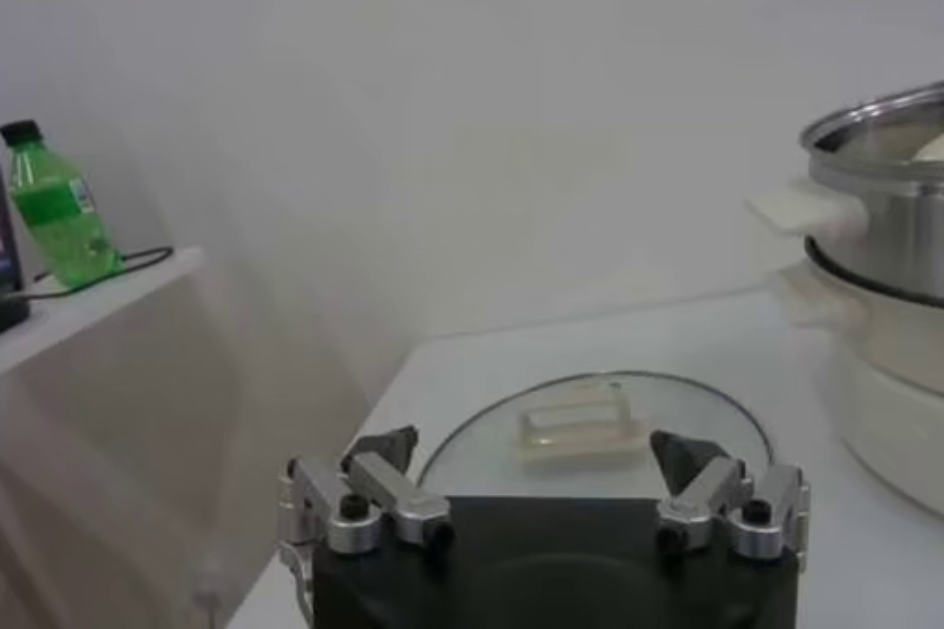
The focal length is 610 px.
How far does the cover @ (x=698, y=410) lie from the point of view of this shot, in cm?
52.6cm.
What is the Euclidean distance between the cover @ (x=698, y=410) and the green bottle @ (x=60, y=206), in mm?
637mm.
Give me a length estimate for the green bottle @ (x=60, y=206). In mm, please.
165mm.
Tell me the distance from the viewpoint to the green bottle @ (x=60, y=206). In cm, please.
59.4cm.
